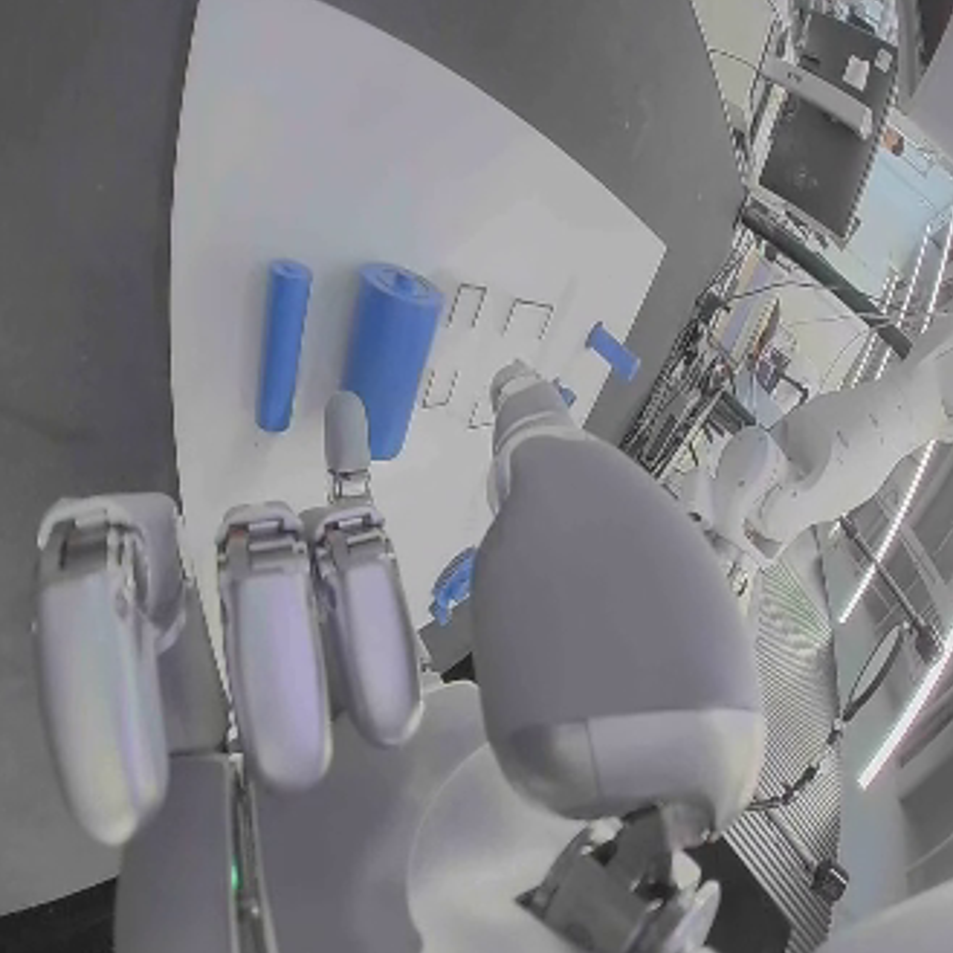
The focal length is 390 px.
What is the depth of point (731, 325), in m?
0.714
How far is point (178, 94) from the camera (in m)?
0.074
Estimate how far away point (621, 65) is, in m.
0.168
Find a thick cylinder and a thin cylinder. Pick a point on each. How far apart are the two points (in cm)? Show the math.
Thick cylinder: at (392, 360), depth ≈ 13.7 cm
Thin cylinder: at (279, 340), depth ≈ 12.1 cm
Gap across the image ≈ 3.7 cm
Depth gap = 13.7 - 12.1 = 1.6 cm
Total distance = √(gap across the image² + depth gap²) = √(3.7² + 1.6²) = 4.0 cm
